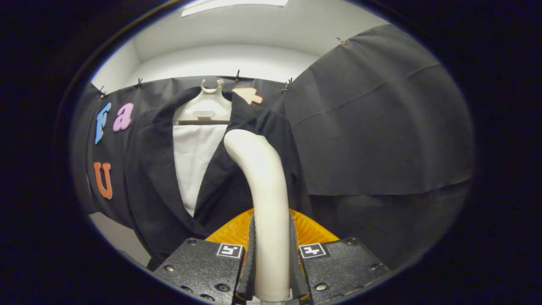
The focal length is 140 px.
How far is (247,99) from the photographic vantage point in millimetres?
750

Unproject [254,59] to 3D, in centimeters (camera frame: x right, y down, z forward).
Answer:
(-16.8, -91.1, 85.3)

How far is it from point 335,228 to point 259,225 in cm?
48.4

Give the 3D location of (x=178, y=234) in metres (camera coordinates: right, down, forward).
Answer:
(-0.166, 0.155, 0.145)

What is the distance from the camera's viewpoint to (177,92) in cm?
59.4

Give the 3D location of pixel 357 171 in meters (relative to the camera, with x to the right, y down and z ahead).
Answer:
(0.261, 0.060, 0.371)

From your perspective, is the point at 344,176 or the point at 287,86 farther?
the point at 287,86

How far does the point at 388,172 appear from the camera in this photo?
273mm

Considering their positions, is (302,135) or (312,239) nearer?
(312,239)

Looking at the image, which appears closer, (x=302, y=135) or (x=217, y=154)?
(x=217, y=154)

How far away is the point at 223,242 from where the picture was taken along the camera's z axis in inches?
2.71

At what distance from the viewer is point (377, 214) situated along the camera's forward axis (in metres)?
0.29

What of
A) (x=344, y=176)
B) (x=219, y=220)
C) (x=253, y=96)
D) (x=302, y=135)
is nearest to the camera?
(x=219, y=220)

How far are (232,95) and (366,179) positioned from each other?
451 mm

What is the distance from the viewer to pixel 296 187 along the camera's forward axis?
0.25 m

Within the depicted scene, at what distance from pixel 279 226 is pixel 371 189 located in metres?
0.37

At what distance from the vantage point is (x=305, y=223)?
0.10 meters

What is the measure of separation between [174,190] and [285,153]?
0.21 meters

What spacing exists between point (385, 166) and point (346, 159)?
0.15 meters

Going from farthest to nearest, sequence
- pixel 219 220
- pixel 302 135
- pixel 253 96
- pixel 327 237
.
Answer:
1. pixel 253 96
2. pixel 302 135
3. pixel 219 220
4. pixel 327 237

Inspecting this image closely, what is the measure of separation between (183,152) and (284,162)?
18.3 centimetres

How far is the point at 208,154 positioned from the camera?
0.688 feet

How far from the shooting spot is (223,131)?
229 mm
